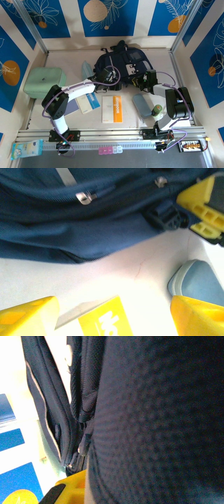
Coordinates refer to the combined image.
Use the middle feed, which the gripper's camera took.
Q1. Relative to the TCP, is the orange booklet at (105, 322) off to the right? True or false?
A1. False

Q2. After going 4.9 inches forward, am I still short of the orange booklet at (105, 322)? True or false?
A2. False

